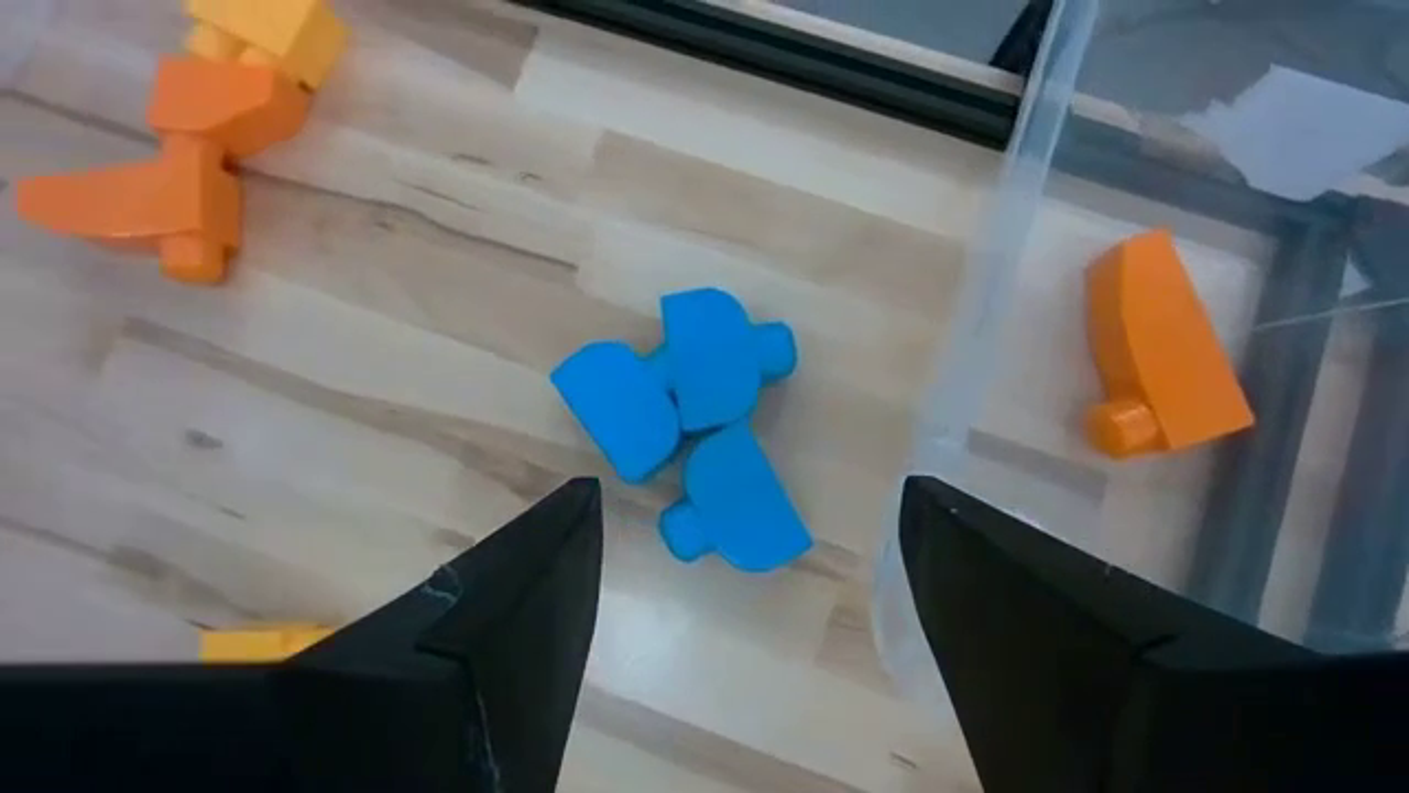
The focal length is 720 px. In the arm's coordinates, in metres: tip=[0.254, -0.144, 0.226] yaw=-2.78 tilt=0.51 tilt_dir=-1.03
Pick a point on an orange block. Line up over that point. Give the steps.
Orange block: at (1156, 342)
Spot straight below the gripper: (770, 501)
Offset right in the image: about 0.171 m
Offset up in the image: about 0.070 m
Image right, in the arm's axes = (cos(yaw), sin(yaw)) = (cos(-2.78), sin(-2.78)) = (-0.935, -0.354)
Image up, in the arm's axes = (-sin(yaw), cos(yaw)) = (0.354, -0.935)
Move = offset right * image right + offset up * image up = 0.171 * (-0.935, -0.354) + 0.070 * (0.354, -0.935) = (-0.135, -0.126) m
Target = tip + move = (0.254, -0.144) + (-0.135, -0.126) = (0.119, -0.270) m
Distance to move = sqrt((-0.135)^2 + (-0.126)^2) = 0.185 m
Lined up already (within 0.02 m)? 0.185 >= 0.02, so no
